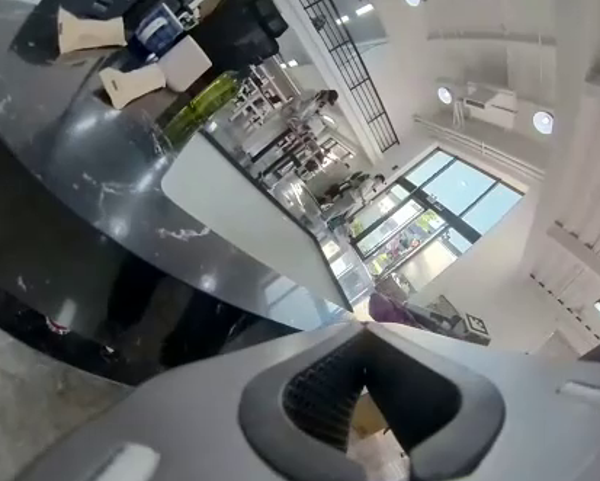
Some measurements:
The camera is separated from point [438, 128] by 15.2 feet.
As the crow flies, point [419, 137] to point [438, 128] is 2.4 feet.
Point [333, 116] has a depth from the camera of 17.6 feet.
Looking through the camera, point [419, 137] is about 17.5 feet away.
The segment joining point [305, 108] and point [209, 172] has a length of 9.3 feet.
From where the picture was taken, point [302, 115] is about 8.8 feet away.
Between point [494, 395] and point [305, 108], the one lying at greater depth is point [305, 108].
